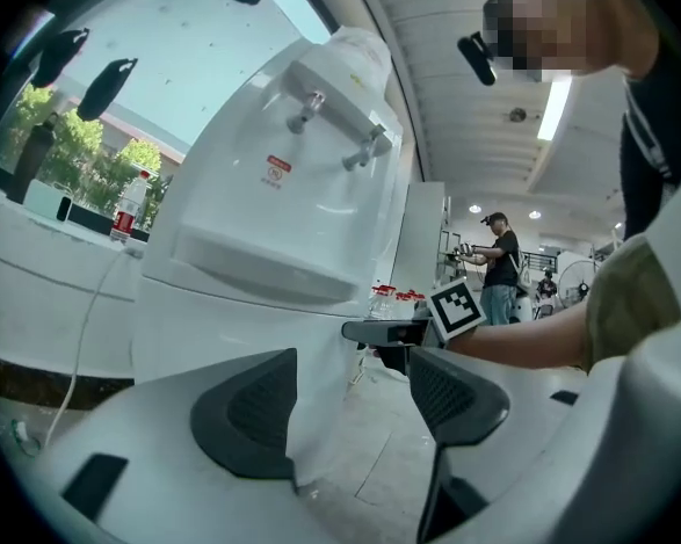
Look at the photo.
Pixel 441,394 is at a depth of 2.3 in.
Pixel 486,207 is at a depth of 116.1 in.
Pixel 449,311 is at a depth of 7.6 in.
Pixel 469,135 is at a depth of 66.3 in.
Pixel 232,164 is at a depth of 6.6 in.
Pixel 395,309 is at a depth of 41.1 in.
